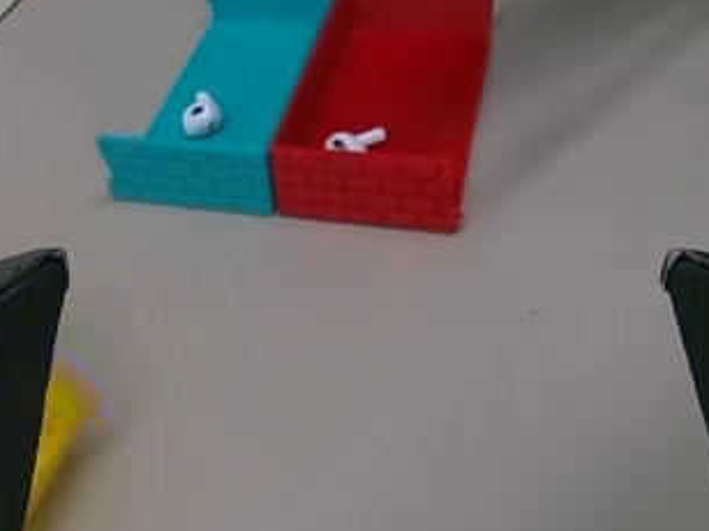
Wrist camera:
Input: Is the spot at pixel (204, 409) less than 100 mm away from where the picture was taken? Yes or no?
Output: no
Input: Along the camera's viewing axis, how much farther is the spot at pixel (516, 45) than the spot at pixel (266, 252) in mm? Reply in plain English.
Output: Depth-wise, the spot at pixel (516, 45) exceeds the spot at pixel (266, 252) by 89 mm.
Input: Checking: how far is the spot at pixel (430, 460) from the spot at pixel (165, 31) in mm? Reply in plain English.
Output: The spot at pixel (430, 460) and the spot at pixel (165, 31) are 279 mm apart.
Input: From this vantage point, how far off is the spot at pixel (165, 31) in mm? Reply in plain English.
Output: From the lens, the spot at pixel (165, 31) is about 453 mm away.
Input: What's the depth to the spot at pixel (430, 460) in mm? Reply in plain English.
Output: The spot at pixel (430, 460) has a depth from the camera of 271 mm.
